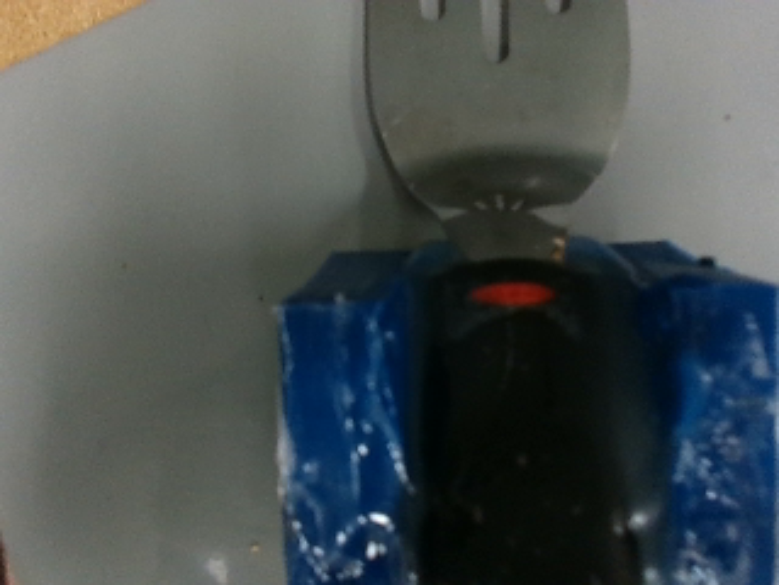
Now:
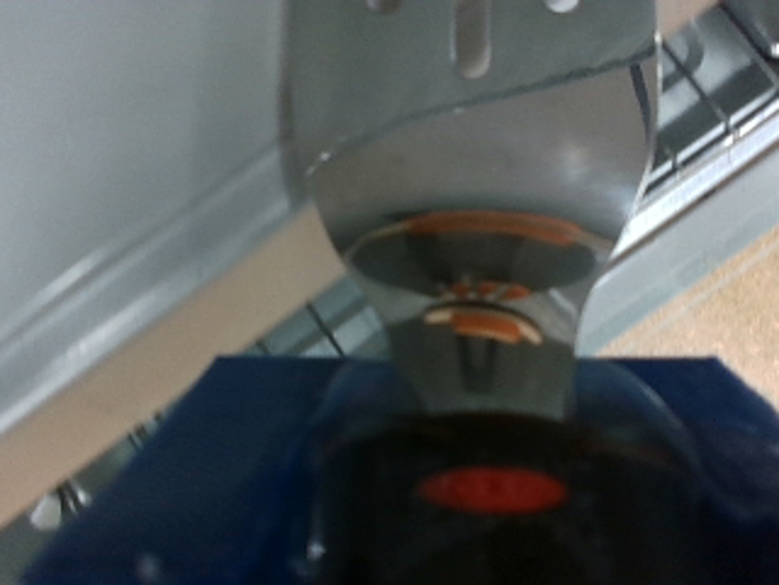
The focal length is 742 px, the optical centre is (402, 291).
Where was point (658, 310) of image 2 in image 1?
out of view
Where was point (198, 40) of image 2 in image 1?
out of view
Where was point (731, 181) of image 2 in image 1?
out of view
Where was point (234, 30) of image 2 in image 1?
out of view
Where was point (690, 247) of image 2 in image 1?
out of view
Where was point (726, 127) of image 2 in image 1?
out of view
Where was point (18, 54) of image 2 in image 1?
out of view
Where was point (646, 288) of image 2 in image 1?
out of view
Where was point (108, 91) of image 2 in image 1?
out of view
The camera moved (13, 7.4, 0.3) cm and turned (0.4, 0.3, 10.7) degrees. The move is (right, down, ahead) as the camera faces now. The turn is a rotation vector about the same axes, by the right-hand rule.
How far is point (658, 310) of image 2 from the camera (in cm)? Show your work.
In image 1: out of view, so can't triangulate
Depth ~ 27.9 cm
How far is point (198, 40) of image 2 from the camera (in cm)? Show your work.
In image 1: out of view, so can't triangulate
Depth ~ 10.6 cm
